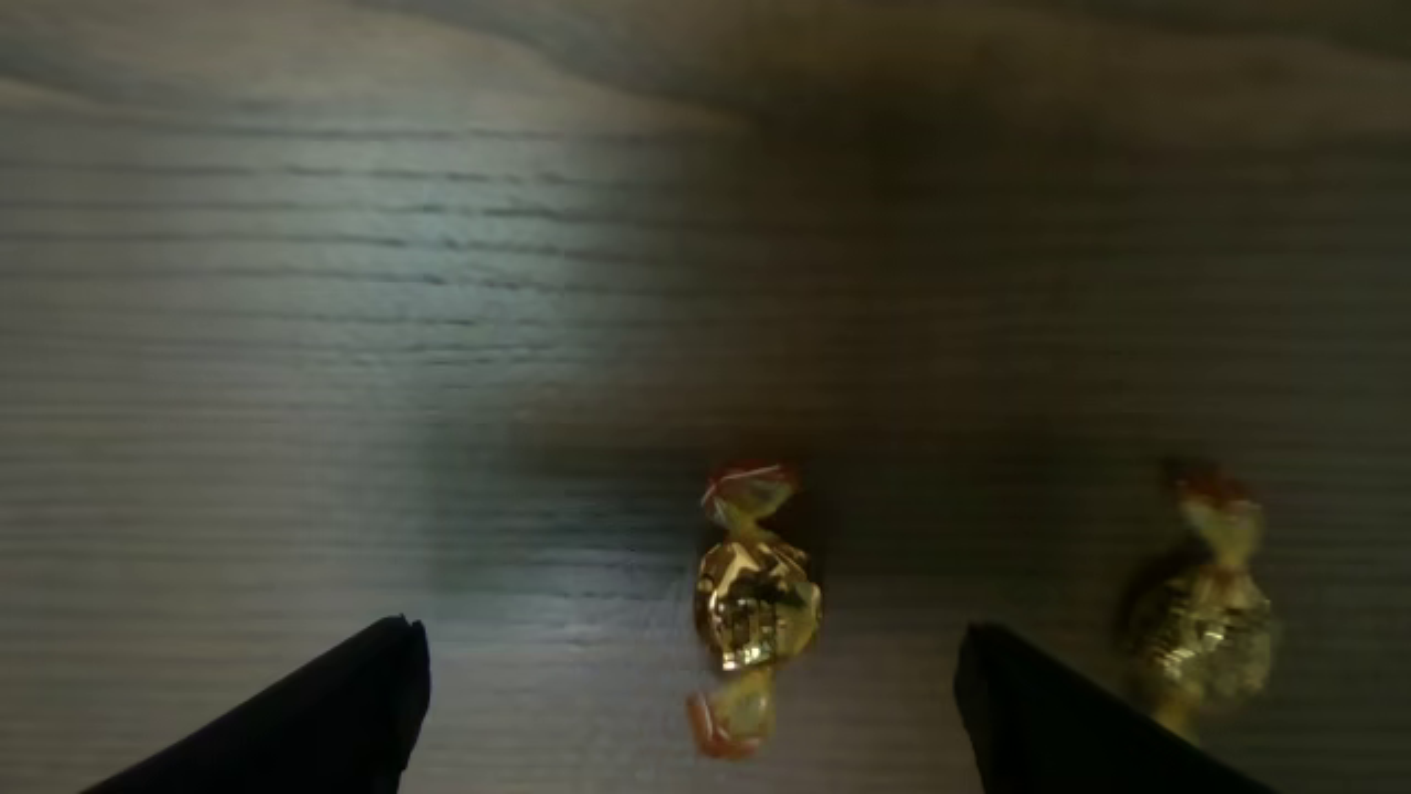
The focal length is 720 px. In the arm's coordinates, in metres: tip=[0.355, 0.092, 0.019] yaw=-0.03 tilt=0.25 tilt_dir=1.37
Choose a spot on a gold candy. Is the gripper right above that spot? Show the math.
Gold candy: at (757, 601)
Spot straight below the gripper: (699, 544)
Error right in the image ≈ 0.009 m
Error up in the image ≈ -0.007 m
Image right, in the arm's axes = (cos(yaw), sin(yaw)) = (cos(-0.03), sin(-0.03)) = (1.000, -0.030)
Image up, in the arm's axes = (-sin(yaw), cos(yaw)) = (0.030, 1.000)
Move = error right × image right + error up × image up = 0.009 × (1.000, -0.030) + (-0.007) × (0.030, 1.000) = (0.009, -0.007) m
New position = tip + move = (0.355, 0.092) + (0.009, -0.007) = (0.364, 0.085) m
Distance to move = √(0.009² + (-0.007)²) = 0.011 m
Lined up (within 0.02 m)? 0.011 < 0.02, so yes
